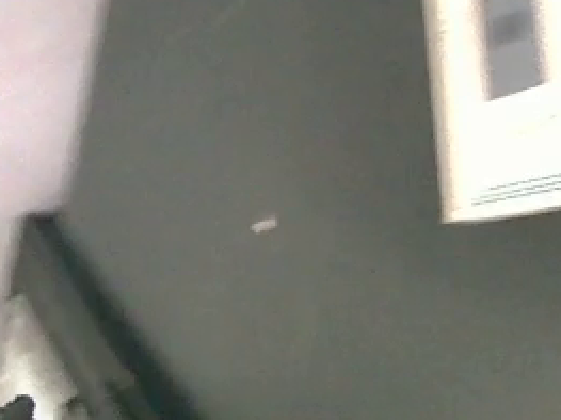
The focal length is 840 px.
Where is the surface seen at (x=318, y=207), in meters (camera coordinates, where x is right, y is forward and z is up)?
(0.017, 0.359, 0.001)

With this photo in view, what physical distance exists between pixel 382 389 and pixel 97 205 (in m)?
0.302

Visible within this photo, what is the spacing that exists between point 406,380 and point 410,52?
0.123 metres

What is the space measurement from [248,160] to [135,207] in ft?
0.433

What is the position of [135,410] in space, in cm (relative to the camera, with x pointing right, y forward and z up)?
(-8.2, 48.7, -11.3)

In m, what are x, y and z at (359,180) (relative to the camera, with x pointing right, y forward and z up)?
(0.032, 0.337, 0.012)

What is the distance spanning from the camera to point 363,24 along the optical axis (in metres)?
0.336

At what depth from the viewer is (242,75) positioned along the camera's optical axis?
1.364ft

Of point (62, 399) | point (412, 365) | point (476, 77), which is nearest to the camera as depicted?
point (476, 77)

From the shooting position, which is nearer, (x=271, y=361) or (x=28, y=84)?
(x=271, y=361)

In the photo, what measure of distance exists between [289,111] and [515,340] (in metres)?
0.158

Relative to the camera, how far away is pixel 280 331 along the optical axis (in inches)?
15.06

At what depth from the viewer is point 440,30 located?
27.3 cm

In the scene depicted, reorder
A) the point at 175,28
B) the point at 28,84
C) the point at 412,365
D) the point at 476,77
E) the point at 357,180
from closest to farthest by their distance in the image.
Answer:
1. the point at 476,77
2. the point at 412,365
3. the point at 357,180
4. the point at 175,28
5. the point at 28,84

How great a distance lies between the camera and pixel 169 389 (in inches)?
18.52

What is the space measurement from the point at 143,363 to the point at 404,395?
227mm

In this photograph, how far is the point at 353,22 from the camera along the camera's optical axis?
342mm

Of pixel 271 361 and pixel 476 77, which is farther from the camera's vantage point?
pixel 271 361

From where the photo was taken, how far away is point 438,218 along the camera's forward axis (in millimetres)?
299

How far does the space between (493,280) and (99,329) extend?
0.328 m

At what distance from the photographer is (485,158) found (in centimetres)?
25.6

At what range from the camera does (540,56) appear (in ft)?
0.783
